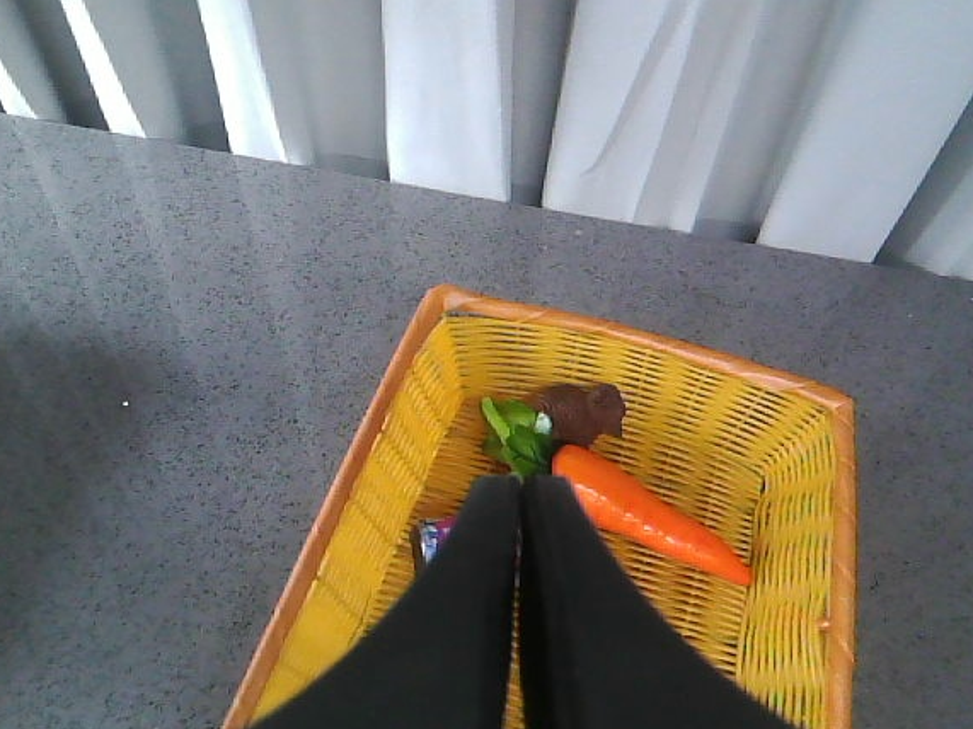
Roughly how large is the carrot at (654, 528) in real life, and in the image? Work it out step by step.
True span ≈ 12.5 cm
Opposite edges: (554, 459), (726, 578)
Span in the image = sqrt((726 - 554)^2 + (578 - 459)^2) = 209 px
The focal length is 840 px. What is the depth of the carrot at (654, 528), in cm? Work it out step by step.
Depth = focal length * true span / span in the image = 840 * 12.5 / 209 = 50.2 cm
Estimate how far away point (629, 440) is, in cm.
55.9
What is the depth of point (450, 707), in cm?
6.2
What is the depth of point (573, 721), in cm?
6.0
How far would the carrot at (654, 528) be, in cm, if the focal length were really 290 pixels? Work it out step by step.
Depth = focal length * true span / span in the image = 290 * 12.5 / 209 = 17.3 cm
